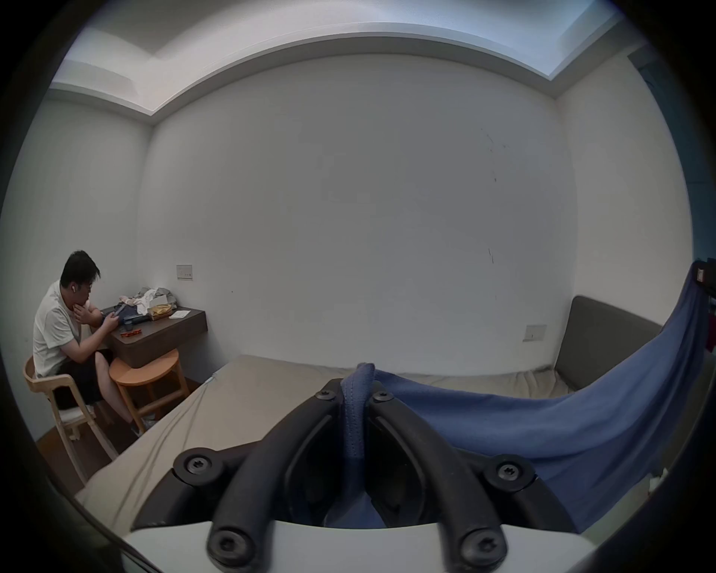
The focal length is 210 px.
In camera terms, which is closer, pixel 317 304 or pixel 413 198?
pixel 413 198

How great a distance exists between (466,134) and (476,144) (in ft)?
0.238

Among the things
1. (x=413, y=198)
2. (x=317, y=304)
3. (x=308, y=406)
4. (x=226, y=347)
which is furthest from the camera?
(x=226, y=347)

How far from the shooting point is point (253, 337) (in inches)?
43.92

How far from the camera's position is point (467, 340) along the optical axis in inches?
38.81

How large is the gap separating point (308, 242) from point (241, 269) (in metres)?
0.419

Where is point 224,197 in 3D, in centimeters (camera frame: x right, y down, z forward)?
(-74.6, -50.3, 96.9)

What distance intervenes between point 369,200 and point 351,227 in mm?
148

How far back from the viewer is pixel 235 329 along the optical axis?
1.124 m

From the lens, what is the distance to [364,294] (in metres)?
0.995

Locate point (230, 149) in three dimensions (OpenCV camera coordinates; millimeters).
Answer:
(-736, -797, 907)

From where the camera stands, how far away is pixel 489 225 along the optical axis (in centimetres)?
87.1

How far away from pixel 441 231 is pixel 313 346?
0.855 meters

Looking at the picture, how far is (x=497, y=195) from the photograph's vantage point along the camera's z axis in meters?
0.835

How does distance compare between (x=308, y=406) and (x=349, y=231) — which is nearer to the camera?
(x=308, y=406)

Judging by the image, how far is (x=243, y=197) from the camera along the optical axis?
0.958 meters

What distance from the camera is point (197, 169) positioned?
0.949 meters

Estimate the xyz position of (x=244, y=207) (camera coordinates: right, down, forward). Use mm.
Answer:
(-598, -423, 968)

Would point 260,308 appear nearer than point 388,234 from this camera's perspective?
No

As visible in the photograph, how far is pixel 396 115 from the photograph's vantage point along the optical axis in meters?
0.807

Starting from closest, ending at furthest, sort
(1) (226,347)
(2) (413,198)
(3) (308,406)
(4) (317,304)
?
(3) (308,406), (2) (413,198), (4) (317,304), (1) (226,347)

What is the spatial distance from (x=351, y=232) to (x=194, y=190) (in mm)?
1049

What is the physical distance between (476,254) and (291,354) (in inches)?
42.94
